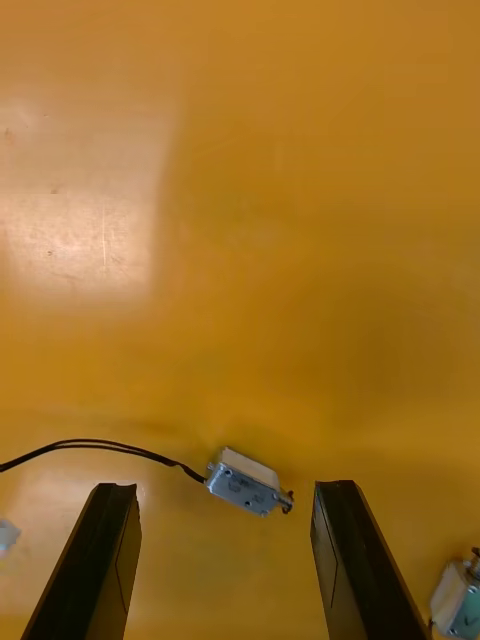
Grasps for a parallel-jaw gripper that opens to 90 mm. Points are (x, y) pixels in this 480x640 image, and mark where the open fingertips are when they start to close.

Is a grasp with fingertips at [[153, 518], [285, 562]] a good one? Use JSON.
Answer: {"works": false, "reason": "misses"}

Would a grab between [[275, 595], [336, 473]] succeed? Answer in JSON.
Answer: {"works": false, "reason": "misses"}

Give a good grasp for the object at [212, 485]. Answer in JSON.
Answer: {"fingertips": [[228, 521], [278, 433]]}

